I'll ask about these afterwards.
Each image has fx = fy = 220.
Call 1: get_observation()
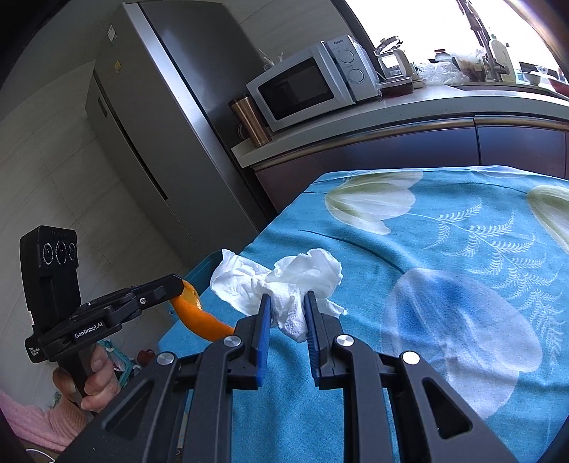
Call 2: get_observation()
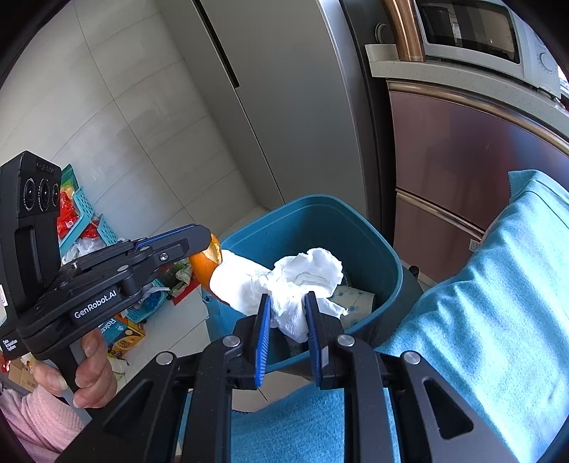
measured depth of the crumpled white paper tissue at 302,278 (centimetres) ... 12.7
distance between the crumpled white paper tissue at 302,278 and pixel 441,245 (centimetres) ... 62.1
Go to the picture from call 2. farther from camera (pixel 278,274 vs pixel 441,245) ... pixel 441,245
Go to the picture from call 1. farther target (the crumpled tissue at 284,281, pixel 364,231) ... pixel 364,231
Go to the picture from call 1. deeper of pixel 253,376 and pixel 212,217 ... pixel 212,217
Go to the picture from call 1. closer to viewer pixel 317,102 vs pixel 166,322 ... pixel 317,102
